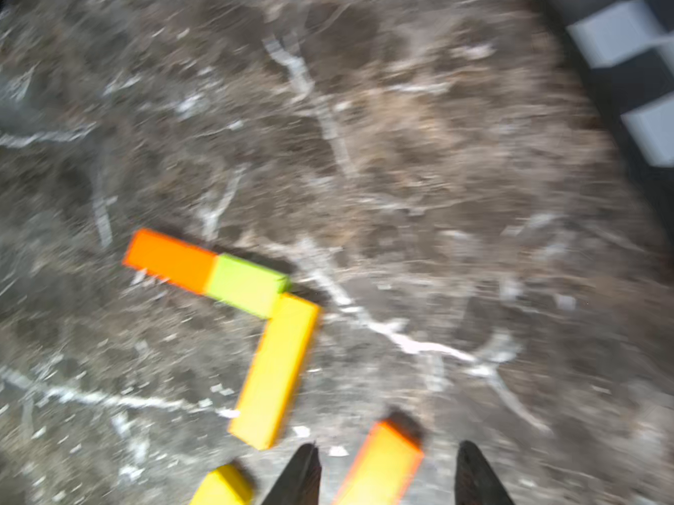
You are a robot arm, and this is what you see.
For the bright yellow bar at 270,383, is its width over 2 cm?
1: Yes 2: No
1
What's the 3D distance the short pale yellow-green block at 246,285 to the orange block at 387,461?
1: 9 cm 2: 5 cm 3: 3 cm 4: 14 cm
4
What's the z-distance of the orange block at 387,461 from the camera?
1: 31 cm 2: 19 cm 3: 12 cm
2
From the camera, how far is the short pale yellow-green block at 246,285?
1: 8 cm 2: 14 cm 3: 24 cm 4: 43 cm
3
